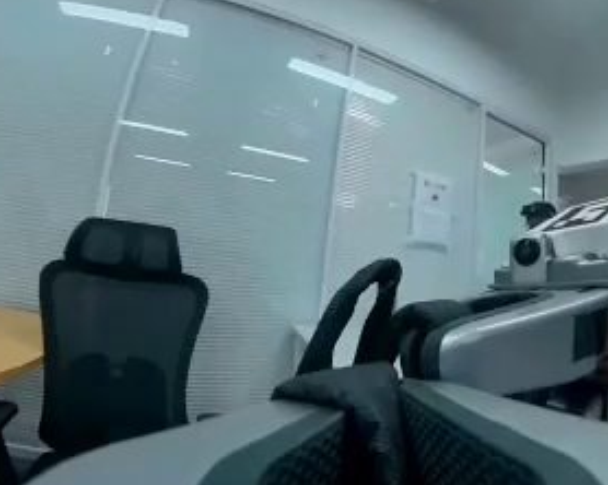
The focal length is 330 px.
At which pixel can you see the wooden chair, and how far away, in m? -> I can't tell, because I don't see any wooden chair.
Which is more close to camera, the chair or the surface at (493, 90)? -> That's the chair.
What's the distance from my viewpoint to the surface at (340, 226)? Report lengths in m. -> Its depth is about 1.70 metres.
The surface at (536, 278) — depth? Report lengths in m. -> I'd estimate 0.17 metres.
